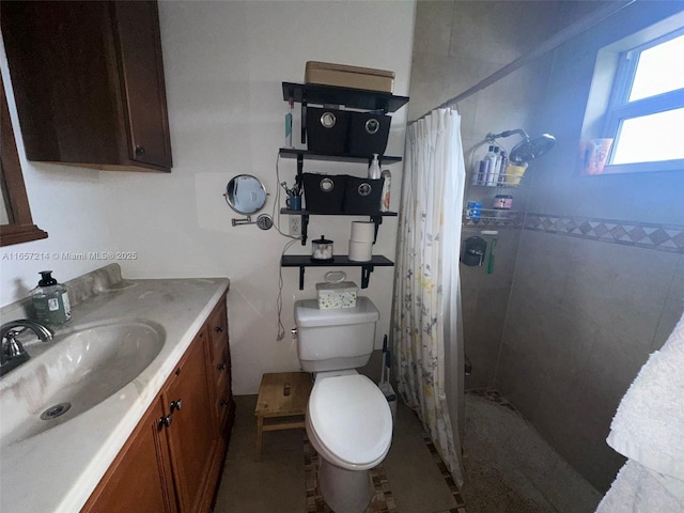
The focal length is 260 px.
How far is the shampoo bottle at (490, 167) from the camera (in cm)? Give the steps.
Endpoints: (490, 145), (489, 185)
True size ≈ 23.6 cm
Size in pixels = √((490 - 489)² + (185 - 145)²) = 40 px
Distance = focal length × true size / size in pixels = 260 × 23.6 / 40 = 153.4 cm
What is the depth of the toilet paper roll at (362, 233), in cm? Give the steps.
Endpoints: (350, 232), (375, 232)
True size ≈ 13.9 cm
Size in pixels = 375 - 350 = 25 px
Distance = focal length × true size / size in pixels = 260 × 13.9 / 25 = 144.6 cm
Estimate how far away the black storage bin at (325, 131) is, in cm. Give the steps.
Endpoints: (327, 108), (327, 155)
True size ≈ 22.3 cm
Size in pixels = 155 - 108 = 47 px
Distance = focal length × true size / size in pixels = 260 × 22.3 / 47 = 123.4 cm
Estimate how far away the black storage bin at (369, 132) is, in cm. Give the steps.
Endpoints: (369, 112), (369, 158)
True size ≈ 22.2 cm
Size in pixels = 158 - 112 = 46 px
Distance = focal length × true size / size in pixels = 260 × 22.2 / 46 = 125.5 cm
